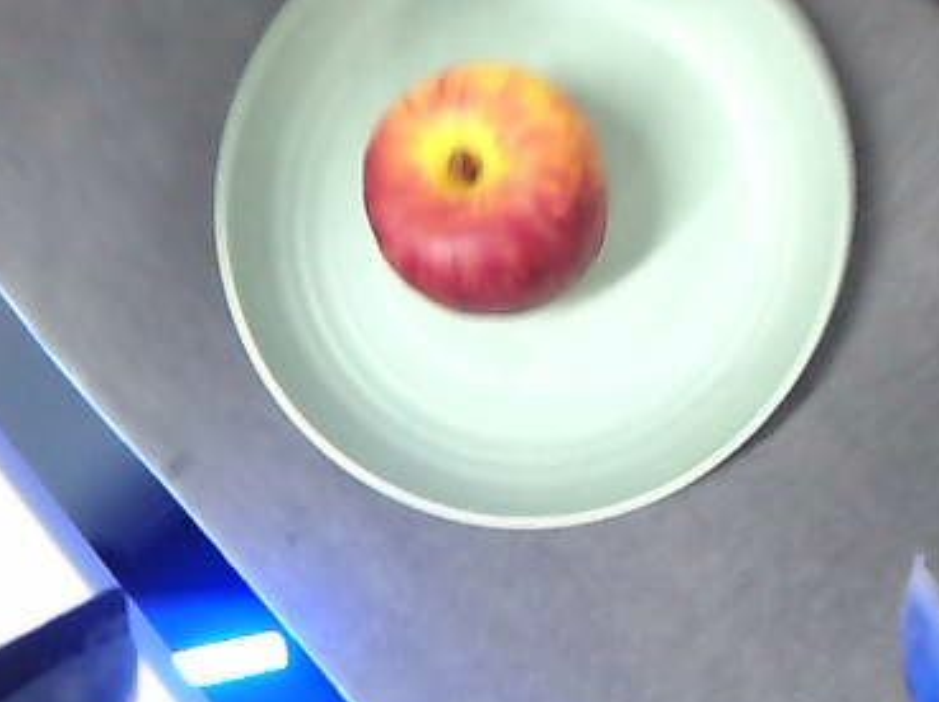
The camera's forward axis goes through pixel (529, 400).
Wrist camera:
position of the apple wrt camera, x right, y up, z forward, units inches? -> -0.5, 2.4, 12.4
